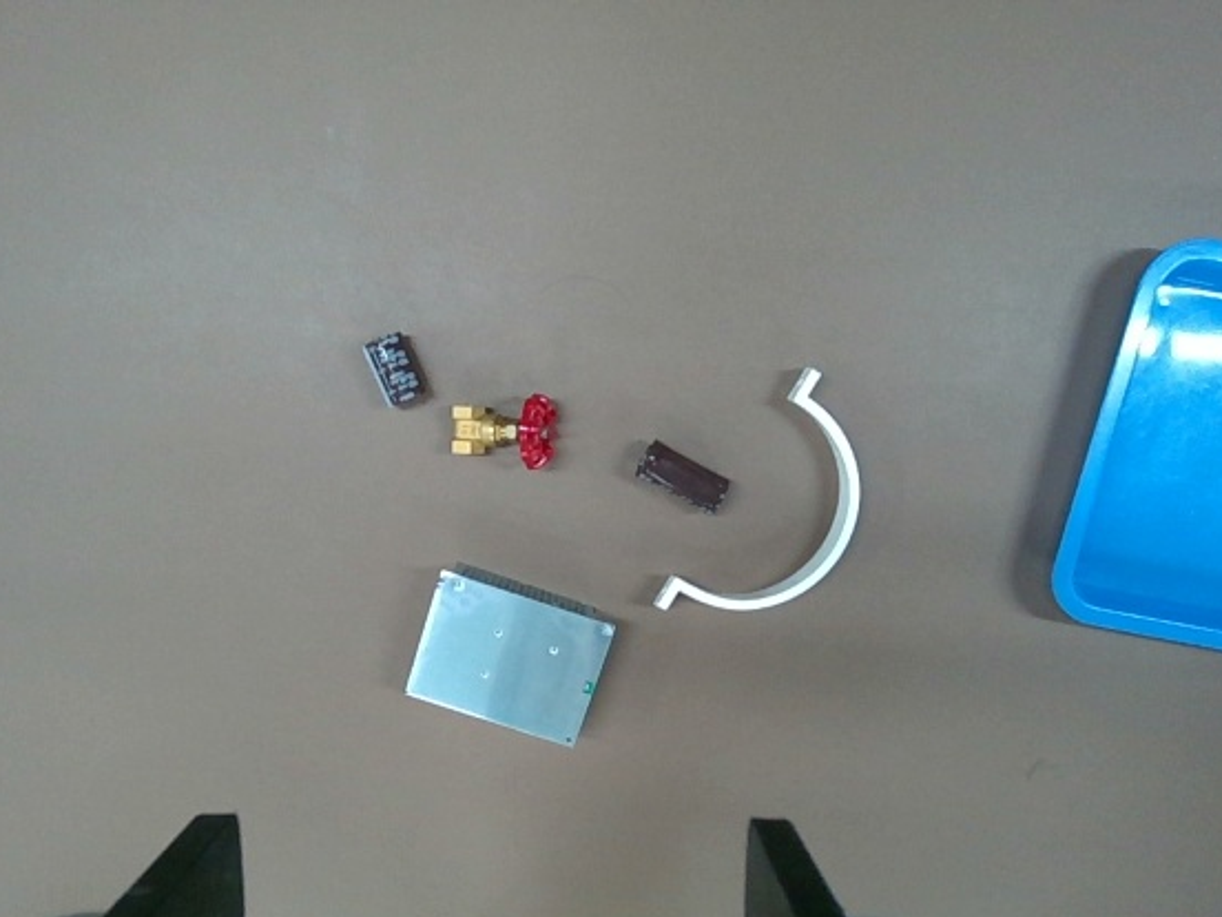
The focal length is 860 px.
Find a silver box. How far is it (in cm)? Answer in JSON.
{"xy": [512, 654], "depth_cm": 61.7}
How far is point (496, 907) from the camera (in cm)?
69.5
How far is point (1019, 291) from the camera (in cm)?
59.3
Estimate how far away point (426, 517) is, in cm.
64.1
